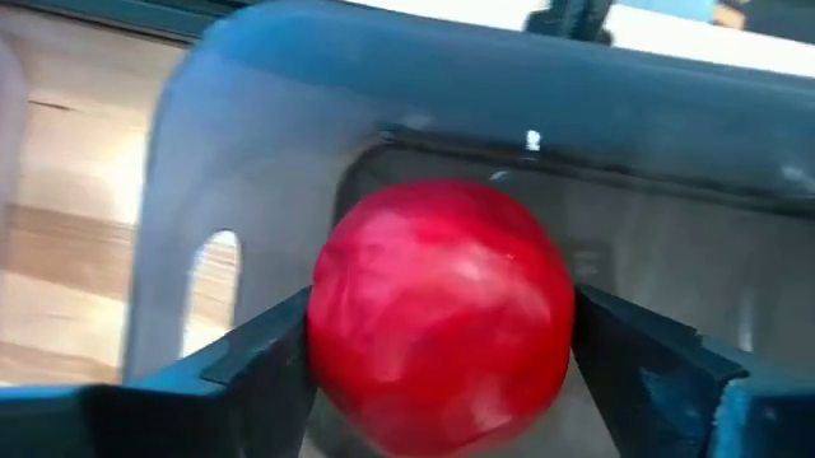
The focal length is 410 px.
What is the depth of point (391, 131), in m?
0.148
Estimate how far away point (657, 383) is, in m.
0.072
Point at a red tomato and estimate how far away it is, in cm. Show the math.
Location: (442, 304)
Edge pixels: (308, 318), (572, 318)
Size in the image = 572 − 308 = 264 px
Real size ≈ 5.4 cm
Depth = focal length × real size / size in the image = 410 × 5.4 / 264 = 8.4 cm
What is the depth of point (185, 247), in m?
0.156
